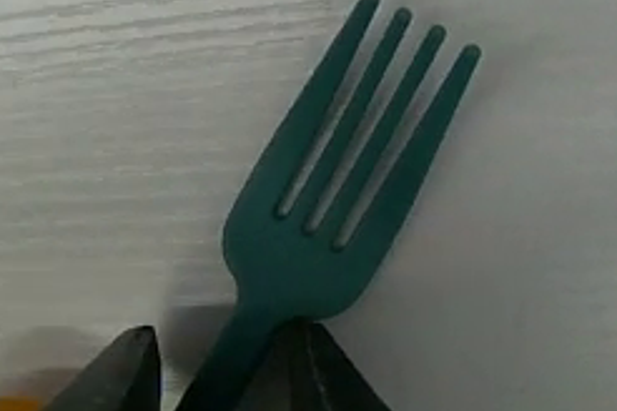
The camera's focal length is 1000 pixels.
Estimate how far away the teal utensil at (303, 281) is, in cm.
14.7
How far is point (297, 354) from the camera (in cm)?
13.5
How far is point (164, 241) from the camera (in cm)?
15.2
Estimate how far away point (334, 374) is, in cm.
11.8
